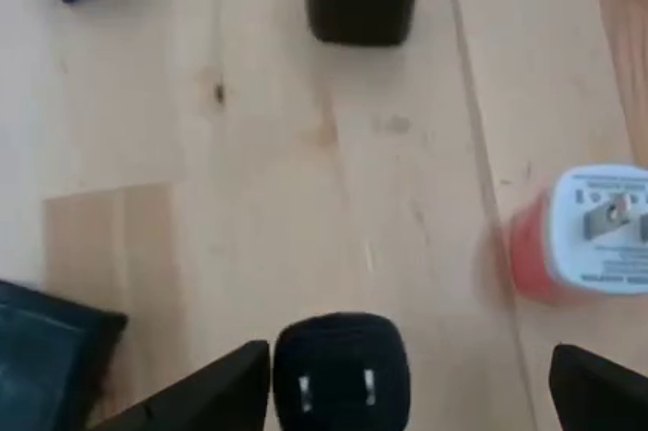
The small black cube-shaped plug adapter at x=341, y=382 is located 17 millimeters from the end effector's fingertips.
